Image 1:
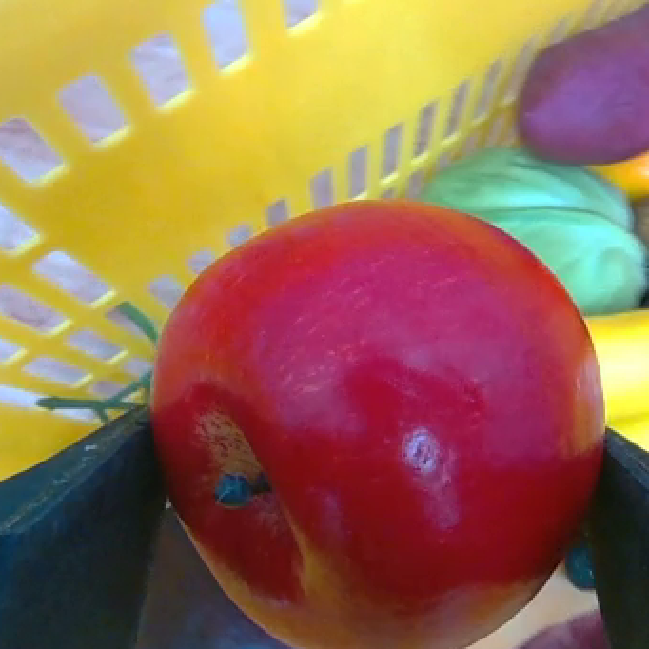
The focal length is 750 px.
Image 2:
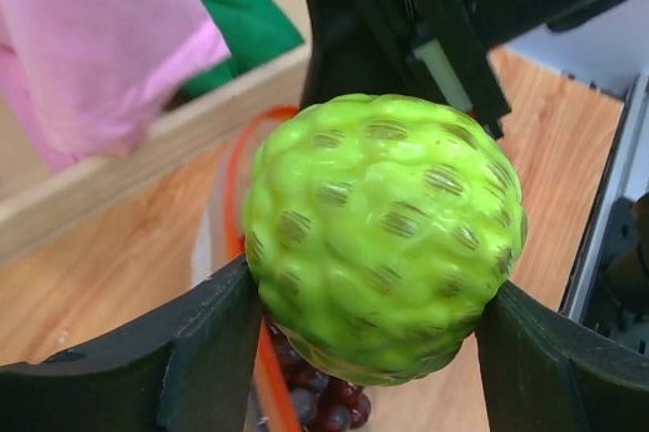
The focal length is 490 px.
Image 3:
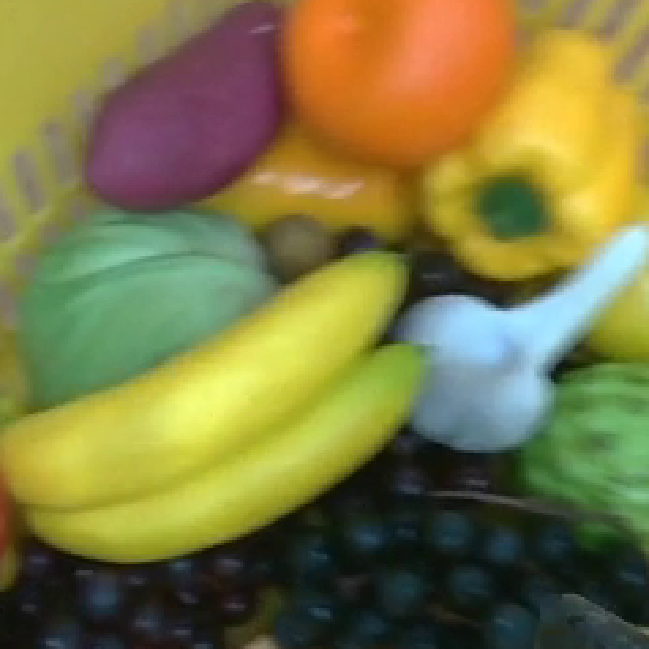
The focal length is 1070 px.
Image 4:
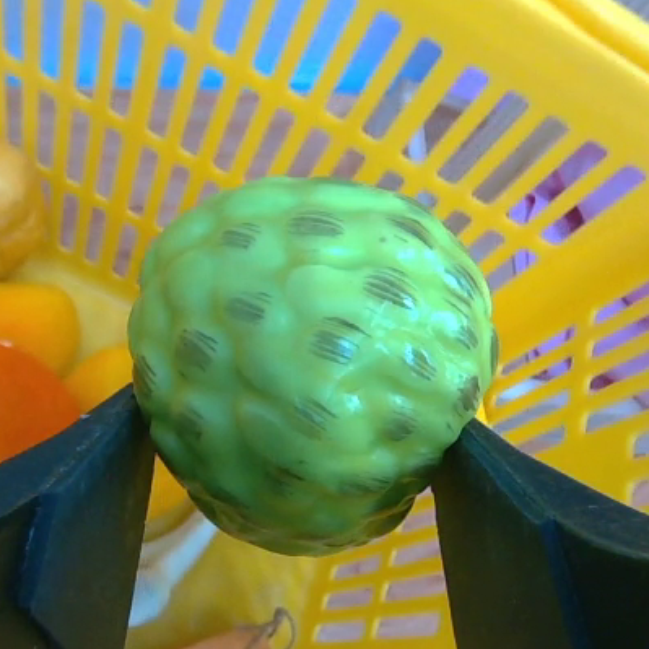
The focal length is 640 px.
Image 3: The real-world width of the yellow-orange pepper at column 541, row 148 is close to 8.1 centimetres.
